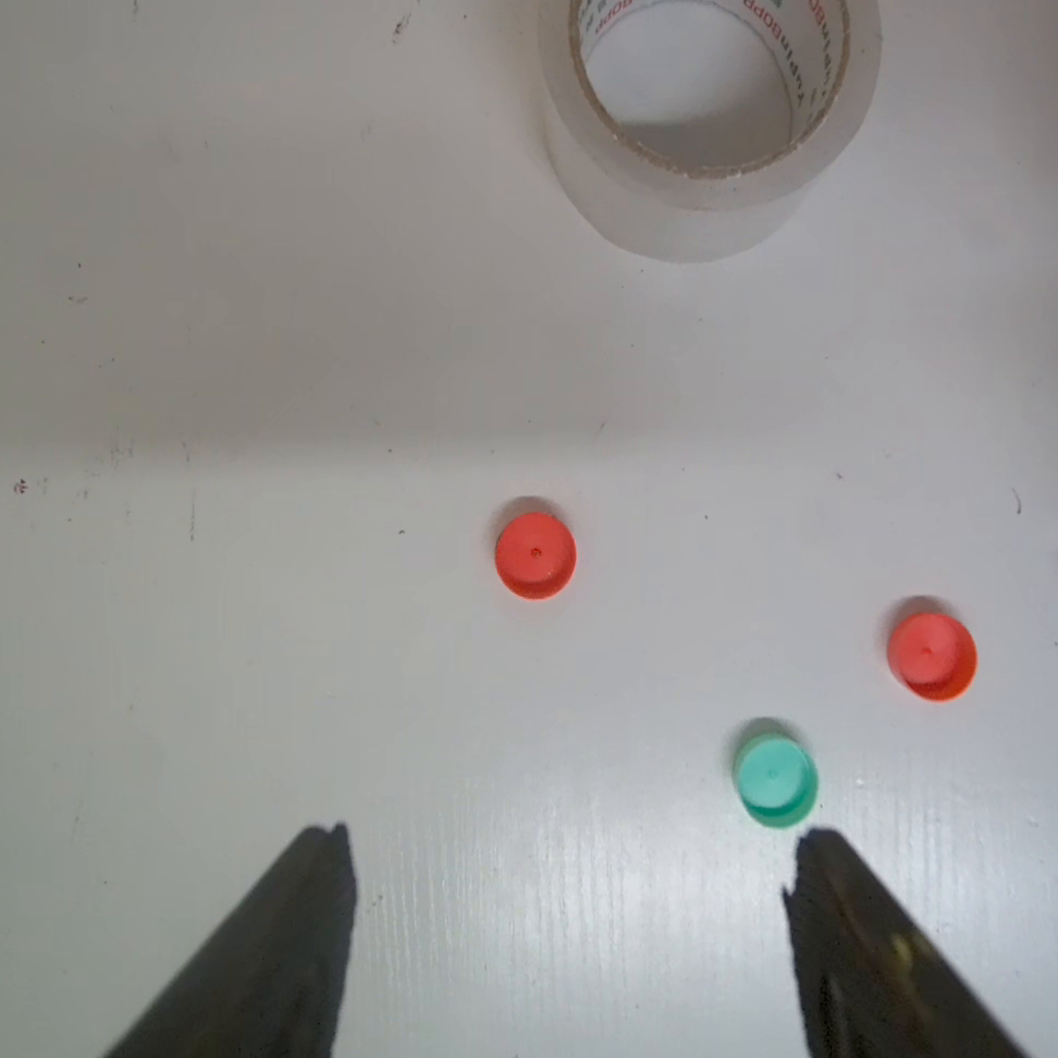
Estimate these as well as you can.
Question: Scanning the photo from left to right, which object comes up first: the red cap near x=536, y=549 or the green cap near x=775, y=771? Format: JSON
Answer: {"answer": "the red cap"}

Question: So that the arms' paths don't cross, which object should the right-hand arm in the image handle, the red cap near x=536, y=549 or the green cap near x=775, y=771? Format: JSON
Answer: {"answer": "the green cap"}

